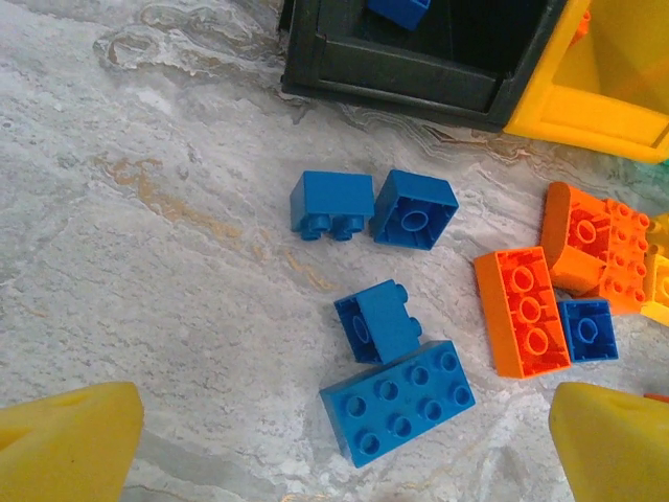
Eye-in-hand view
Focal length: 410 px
Seen from the gripper's frame, the fingertips reach the blue lego near (332, 203) by moving 5 millimeters left, 14 millimeters up and 100 millimeters forward.
From the fingertips, the nearer of the orange lego near (526, 334) and the small blue brick near (586, 318) is the orange lego.
